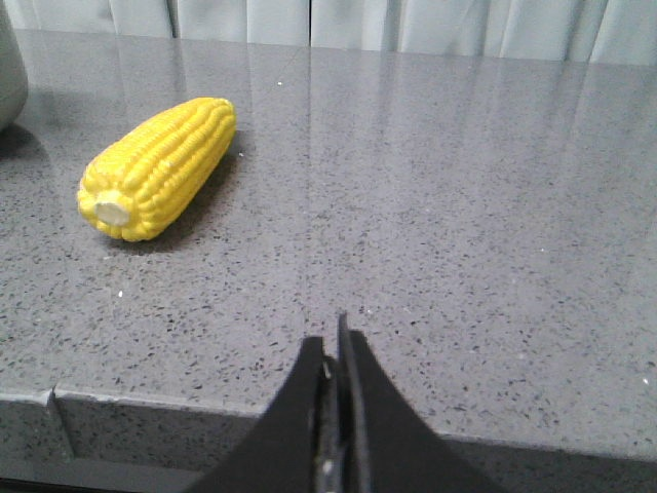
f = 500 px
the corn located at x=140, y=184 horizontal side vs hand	left
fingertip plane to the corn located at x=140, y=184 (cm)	14.6
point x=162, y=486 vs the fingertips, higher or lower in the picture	lower
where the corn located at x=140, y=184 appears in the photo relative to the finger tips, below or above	above
